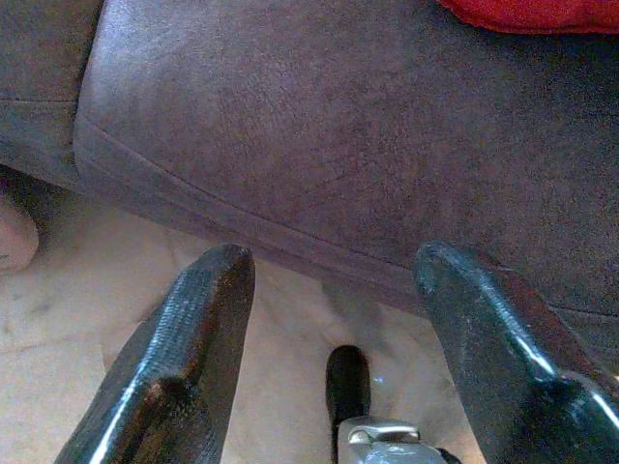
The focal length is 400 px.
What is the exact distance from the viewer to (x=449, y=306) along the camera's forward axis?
3.34 inches

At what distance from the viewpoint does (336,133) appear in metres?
0.24

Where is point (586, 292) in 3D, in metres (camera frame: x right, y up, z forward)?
(0.150, -0.034, 0.214)

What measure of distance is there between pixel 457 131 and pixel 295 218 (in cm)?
11.0

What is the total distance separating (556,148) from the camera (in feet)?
0.71

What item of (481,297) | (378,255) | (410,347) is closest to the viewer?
(481,297)

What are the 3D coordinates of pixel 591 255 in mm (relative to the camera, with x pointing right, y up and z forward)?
(151, -13, 212)

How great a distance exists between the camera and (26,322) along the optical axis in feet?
2.27

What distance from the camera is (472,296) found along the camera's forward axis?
0.239 ft

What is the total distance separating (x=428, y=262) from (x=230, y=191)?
0.627ft

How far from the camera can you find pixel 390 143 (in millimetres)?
233

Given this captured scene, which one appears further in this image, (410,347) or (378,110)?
(410,347)

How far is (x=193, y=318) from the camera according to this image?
0.07 metres

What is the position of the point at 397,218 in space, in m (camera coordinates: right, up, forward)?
(0.049, 0.007, 0.229)

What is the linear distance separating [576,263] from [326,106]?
0.552 feet

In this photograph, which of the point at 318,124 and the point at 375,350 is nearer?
the point at 318,124

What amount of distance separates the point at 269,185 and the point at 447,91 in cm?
12.2

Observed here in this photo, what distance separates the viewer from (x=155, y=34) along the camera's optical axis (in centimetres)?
27.4

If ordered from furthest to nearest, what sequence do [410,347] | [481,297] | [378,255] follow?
[410,347], [378,255], [481,297]

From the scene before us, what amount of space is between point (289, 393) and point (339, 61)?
563 mm

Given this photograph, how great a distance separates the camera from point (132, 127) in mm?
278

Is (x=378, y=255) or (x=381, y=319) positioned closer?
(x=378, y=255)

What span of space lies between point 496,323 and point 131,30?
309 mm
